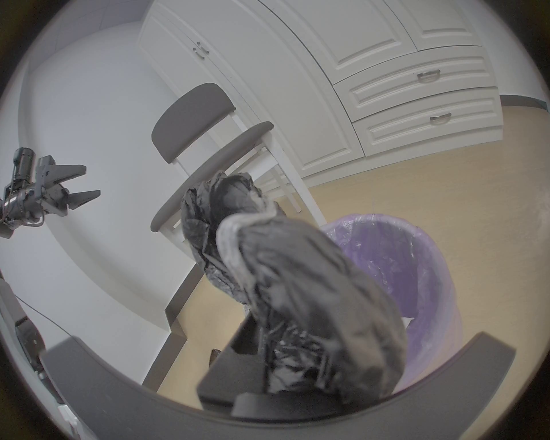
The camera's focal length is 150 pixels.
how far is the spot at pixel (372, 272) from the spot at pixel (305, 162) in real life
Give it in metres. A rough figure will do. 0.72 meters
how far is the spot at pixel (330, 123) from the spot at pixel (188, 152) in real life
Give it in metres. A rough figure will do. 1.00 meters
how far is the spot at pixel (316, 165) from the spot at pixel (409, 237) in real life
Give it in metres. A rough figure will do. 0.73 meters
